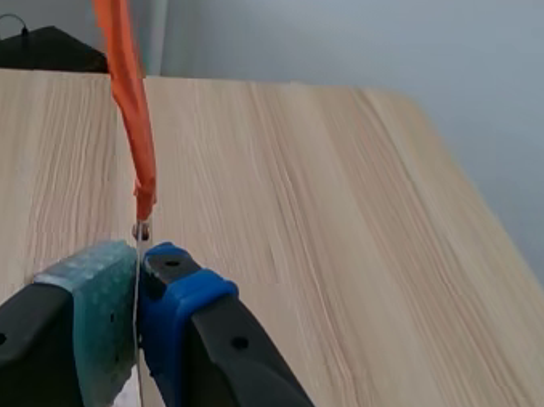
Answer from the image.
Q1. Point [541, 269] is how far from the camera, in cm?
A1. 108.7

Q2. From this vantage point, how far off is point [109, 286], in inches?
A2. 4.4

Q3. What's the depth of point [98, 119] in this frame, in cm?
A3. 70.4

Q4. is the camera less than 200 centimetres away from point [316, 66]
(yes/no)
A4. Yes

